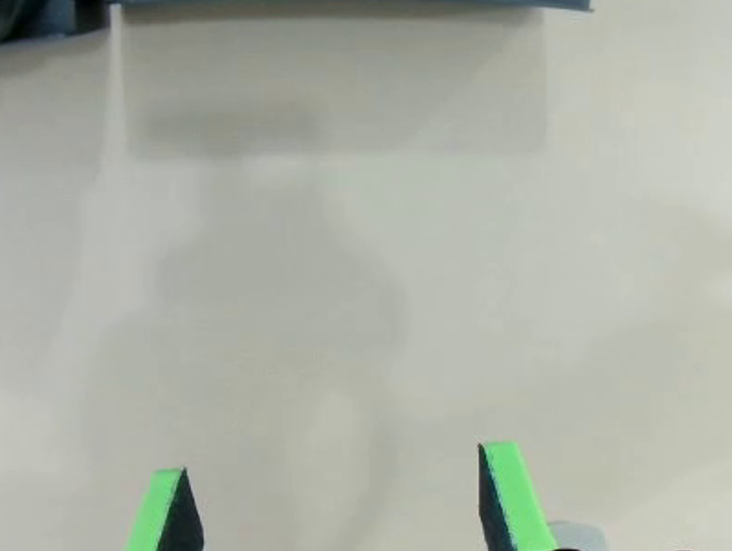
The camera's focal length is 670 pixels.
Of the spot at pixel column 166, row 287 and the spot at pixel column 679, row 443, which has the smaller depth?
spot at pixel column 166, row 287
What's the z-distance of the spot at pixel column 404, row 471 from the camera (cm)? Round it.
36
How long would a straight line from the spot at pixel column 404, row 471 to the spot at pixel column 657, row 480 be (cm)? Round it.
18
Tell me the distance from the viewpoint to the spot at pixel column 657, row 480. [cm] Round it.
40
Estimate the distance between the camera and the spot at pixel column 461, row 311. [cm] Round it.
35
